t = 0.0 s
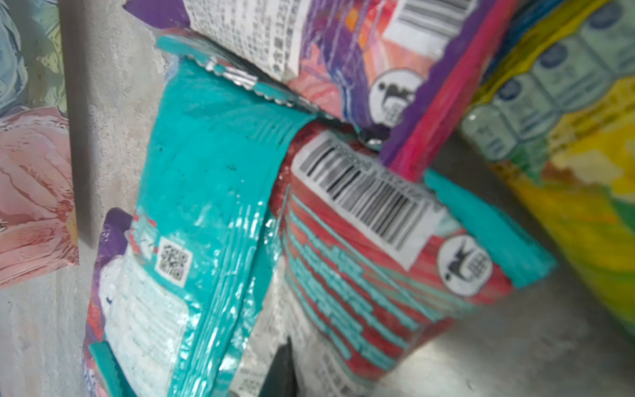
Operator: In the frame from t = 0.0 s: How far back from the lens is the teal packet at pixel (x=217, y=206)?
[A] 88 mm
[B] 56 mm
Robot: [A] 88 mm
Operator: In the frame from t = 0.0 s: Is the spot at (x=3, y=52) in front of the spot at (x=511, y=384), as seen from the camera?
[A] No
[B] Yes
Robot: [A] No
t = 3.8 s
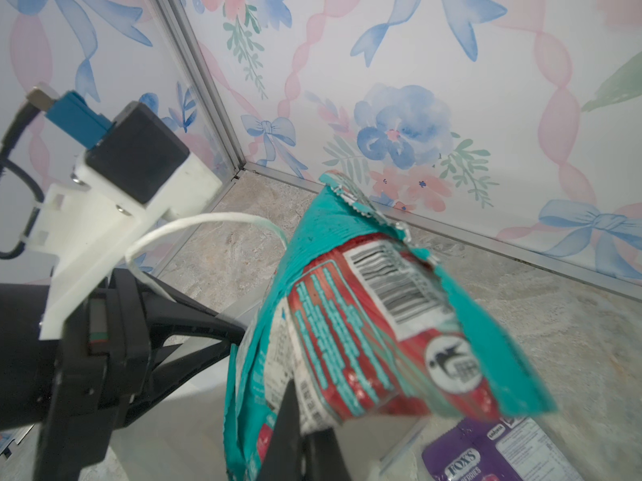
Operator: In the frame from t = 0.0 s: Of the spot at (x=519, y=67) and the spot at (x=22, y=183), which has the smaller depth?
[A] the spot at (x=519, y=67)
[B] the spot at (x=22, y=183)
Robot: [A] the spot at (x=519, y=67)
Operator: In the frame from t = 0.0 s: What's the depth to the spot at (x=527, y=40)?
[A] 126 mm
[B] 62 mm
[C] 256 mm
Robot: [B] 62 mm
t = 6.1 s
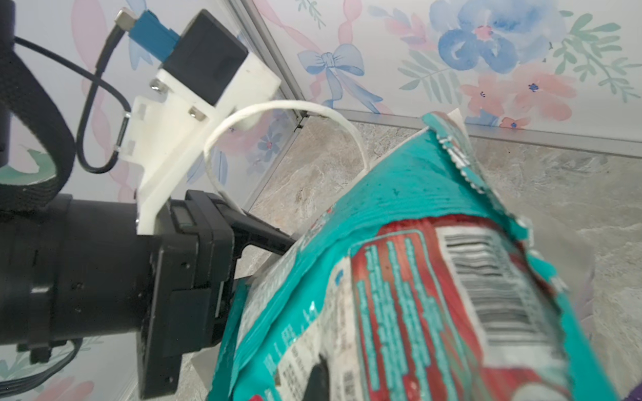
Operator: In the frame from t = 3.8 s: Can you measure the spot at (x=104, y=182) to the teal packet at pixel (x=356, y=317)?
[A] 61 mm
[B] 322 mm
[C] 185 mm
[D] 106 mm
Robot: [D] 106 mm
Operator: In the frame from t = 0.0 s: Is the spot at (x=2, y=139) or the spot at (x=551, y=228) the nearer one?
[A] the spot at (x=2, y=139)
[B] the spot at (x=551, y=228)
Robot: [B] the spot at (x=551, y=228)
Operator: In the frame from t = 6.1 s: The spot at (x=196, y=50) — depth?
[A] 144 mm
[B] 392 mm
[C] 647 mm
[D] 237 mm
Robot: [A] 144 mm
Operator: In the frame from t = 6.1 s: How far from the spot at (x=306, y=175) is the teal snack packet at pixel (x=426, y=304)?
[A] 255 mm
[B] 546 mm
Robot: [B] 546 mm
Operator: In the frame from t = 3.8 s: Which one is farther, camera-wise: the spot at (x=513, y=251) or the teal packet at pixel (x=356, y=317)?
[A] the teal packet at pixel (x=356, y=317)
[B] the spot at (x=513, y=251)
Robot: [B] the spot at (x=513, y=251)
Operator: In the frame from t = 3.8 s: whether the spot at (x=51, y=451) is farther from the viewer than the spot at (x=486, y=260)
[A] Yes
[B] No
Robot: [B] No
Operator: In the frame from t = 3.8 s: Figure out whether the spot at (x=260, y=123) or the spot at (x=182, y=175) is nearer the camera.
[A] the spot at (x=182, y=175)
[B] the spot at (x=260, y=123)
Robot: [A] the spot at (x=182, y=175)
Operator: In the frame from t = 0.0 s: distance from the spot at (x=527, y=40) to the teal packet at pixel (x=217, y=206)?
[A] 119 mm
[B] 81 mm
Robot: [B] 81 mm
